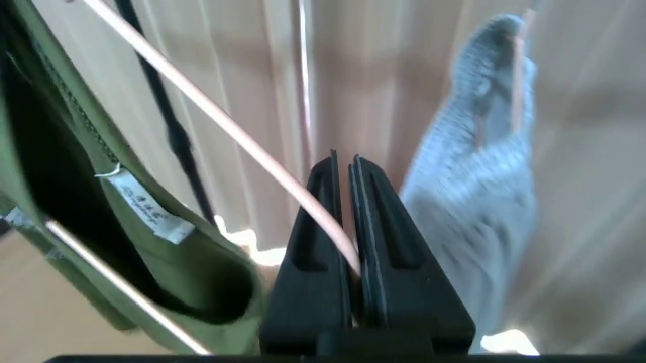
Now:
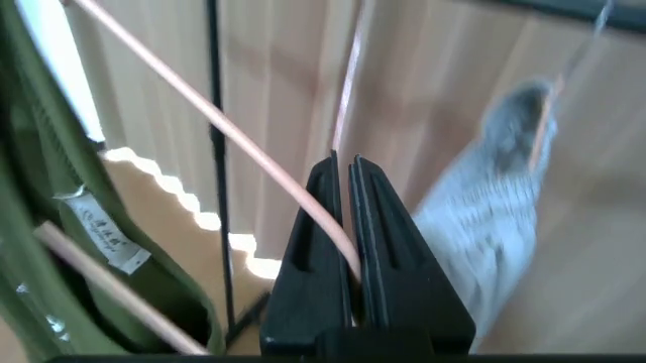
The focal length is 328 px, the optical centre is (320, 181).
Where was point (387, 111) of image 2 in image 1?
[351, 75]
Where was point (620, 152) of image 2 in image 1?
[597, 65]
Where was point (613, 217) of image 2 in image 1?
[600, 132]
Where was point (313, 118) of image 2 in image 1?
[277, 99]
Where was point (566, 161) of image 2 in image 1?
[544, 86]
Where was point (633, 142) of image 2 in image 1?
[609, 52]
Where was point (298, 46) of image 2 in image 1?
[240, 28]
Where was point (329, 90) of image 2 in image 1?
[286, 66]
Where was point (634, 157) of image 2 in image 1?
[612, 67]
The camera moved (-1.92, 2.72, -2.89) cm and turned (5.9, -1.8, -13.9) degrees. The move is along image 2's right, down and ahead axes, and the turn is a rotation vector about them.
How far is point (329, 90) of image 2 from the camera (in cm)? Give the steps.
Match in image 1: (286, 66)
Lens distortion: small
With the camera's turn undone = (286, 66) rotated by (-5.9, 1.8, 13.9) degrees = (321, 99)
Parallax in y = 99 − 90 = 9 px, too small to triangulate
Depth by eye ≈ 71.6 cm
